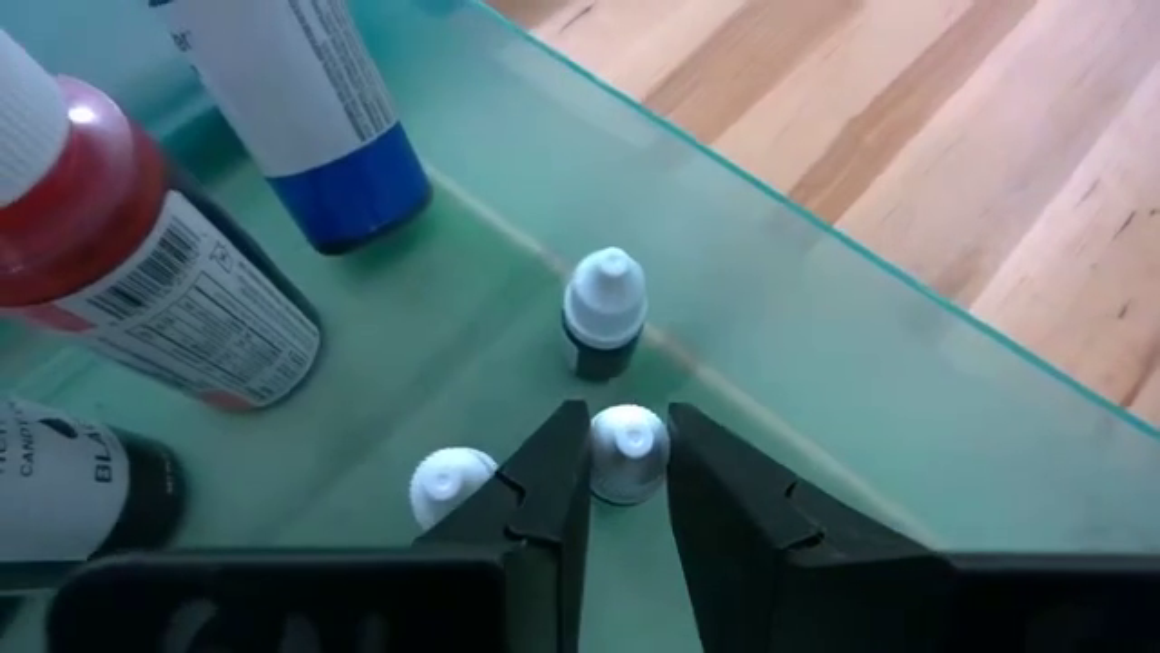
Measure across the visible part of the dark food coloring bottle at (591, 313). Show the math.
Real span ≈ 1.8 cm
Edges: (562, 313), (646, 313)
Apparent span = 646 - 562 = 84 px
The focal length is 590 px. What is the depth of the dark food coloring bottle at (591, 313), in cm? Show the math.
Depth = focal length * real span / apparent span = 590 * 1.8 / 84 = 12.6 cm
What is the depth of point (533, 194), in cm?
17.3
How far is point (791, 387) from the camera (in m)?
0.15
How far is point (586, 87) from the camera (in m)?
0.19
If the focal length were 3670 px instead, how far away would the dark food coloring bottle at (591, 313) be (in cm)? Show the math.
Depth = focal length * real span / apparent span = 3670 * 1.8 / 84 = 78.6 cm
